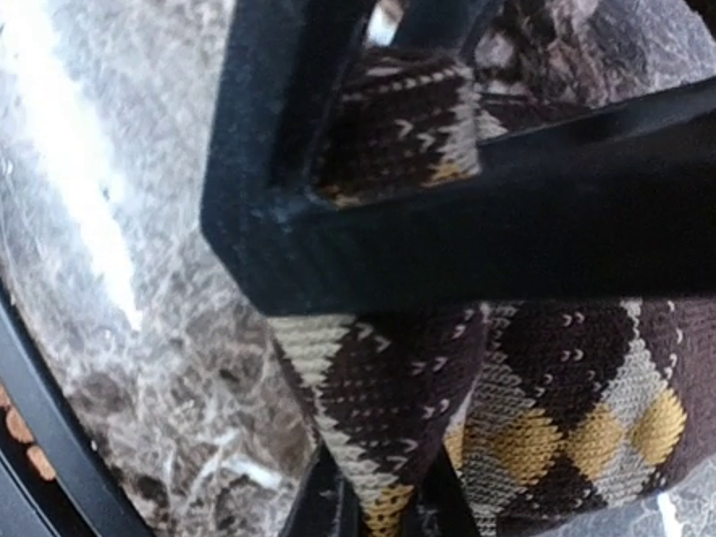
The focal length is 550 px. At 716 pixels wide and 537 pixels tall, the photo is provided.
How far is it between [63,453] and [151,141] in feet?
0.20

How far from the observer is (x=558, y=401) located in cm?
8.9

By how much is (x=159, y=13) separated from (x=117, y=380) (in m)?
0.06

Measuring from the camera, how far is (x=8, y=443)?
0.09 m

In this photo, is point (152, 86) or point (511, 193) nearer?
point (511, 193)

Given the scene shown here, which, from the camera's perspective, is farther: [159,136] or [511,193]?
[159,136]

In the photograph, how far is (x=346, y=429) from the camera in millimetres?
67

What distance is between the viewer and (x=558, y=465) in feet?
0.30

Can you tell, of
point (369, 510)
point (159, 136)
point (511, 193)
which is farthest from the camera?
point (159, 136)

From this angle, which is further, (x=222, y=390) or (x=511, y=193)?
(x=222, y=390)

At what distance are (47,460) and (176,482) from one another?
26 millimetres

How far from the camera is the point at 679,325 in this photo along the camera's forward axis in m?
0.09

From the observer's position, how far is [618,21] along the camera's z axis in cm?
9.8

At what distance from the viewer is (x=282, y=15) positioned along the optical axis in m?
0.04

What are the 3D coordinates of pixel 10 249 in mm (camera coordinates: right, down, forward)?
(-61, -3, 84)

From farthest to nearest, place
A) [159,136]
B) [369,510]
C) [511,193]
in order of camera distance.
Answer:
[159,136], [369,510], [511,193]

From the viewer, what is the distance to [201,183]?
0.292ft

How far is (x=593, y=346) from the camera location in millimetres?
88

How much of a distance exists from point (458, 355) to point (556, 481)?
1.69 inches

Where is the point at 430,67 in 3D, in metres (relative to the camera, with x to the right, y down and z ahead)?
(0.009, -0.024, 0.062)

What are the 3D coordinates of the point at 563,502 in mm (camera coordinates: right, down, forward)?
(38, 44, 92)

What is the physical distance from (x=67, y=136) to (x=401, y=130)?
5.8 cm

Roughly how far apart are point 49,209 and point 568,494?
0.345 ft
